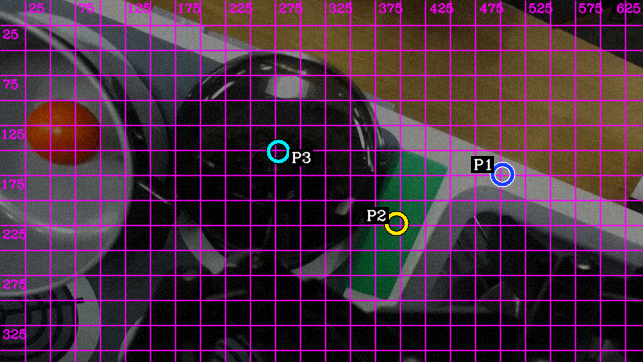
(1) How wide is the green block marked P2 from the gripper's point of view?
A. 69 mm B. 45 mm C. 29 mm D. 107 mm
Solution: C
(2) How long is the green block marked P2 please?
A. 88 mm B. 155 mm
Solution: A
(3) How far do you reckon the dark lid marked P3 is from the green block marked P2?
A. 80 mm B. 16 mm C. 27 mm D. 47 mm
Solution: A
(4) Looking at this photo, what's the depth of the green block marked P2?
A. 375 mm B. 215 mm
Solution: B
